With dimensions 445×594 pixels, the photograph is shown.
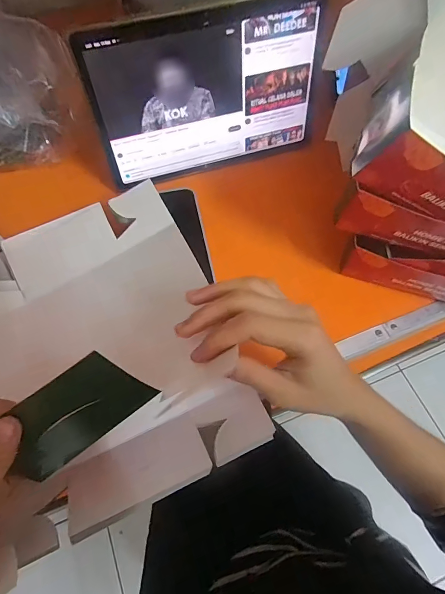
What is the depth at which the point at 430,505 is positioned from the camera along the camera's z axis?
0.317 meters

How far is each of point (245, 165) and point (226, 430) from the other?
12.48 inches

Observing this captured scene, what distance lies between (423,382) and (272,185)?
3.389ft

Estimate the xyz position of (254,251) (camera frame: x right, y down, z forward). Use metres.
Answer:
(0.035, -0.051, 0.407)

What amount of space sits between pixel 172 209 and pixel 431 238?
259 millimetres

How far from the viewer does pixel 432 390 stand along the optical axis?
1.173 metres

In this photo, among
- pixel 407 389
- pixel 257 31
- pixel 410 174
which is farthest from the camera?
pixel 407 389

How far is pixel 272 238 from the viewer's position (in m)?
0.408

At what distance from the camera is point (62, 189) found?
0.450m

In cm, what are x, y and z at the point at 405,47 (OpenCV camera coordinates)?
(14.6, -20.0, 29.0)

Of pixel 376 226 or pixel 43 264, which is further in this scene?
pixel 43 264

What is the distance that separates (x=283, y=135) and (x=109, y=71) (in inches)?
10.39

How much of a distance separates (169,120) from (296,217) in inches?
6.86

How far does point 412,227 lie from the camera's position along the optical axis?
11.78 inches

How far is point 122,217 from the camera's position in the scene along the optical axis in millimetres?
372

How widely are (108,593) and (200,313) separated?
1101 millimetres

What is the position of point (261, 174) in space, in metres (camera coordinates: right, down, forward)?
(0.046, -0.147, 0.437)

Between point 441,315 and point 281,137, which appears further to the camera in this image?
point 281,137

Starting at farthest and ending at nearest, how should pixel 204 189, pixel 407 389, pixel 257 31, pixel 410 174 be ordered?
1. pixel 407 389
2. pixel 204 189
3. pixel 257 31
4. pixel 410 174

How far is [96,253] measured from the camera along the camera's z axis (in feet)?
1.223

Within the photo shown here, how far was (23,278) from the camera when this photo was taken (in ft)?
1.193

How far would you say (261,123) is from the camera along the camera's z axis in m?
0.433

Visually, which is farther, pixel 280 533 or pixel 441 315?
pixel 280 533
